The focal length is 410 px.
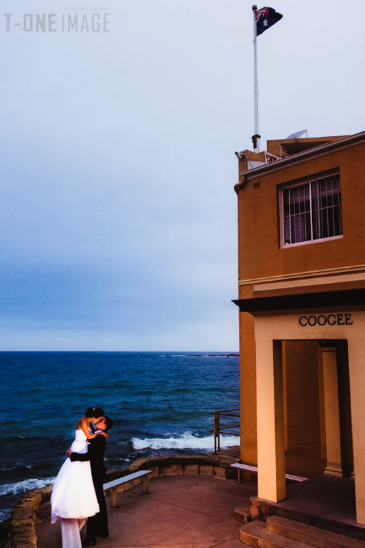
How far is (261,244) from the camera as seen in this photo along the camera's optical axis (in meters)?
9.63

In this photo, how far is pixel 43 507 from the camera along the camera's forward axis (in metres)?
8.62

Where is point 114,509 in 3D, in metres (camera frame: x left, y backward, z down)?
(1.41, -8.52, 4.89)

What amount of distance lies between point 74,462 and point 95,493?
0.79 m

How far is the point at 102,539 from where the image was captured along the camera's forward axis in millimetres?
7125

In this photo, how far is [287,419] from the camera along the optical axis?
9.98 meters

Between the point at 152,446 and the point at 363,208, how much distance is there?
25.1 metres

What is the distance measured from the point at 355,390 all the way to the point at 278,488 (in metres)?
2.40

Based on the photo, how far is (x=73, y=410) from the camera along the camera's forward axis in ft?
165

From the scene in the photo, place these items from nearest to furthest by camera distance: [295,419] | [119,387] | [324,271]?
[324,271]
[295,419]
[119,387]

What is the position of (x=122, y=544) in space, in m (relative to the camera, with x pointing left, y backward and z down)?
(1.01, -6.91, 4.54)

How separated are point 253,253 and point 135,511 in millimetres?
6127

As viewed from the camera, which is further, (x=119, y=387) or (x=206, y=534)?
(x=119, y=387)

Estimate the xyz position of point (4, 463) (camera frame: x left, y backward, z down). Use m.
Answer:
(10.81, -25.02, 11.52)

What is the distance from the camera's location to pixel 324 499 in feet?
25.0

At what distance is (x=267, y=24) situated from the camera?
12.6 m

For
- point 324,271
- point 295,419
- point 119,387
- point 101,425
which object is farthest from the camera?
point 119,387

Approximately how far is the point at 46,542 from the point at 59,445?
25.5 metres

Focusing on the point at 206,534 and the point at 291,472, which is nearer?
the point at 206,534

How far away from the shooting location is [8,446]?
3038 cm

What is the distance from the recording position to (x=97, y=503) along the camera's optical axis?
643cm

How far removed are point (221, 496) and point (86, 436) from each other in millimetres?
4247

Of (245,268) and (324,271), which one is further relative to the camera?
(245,268)
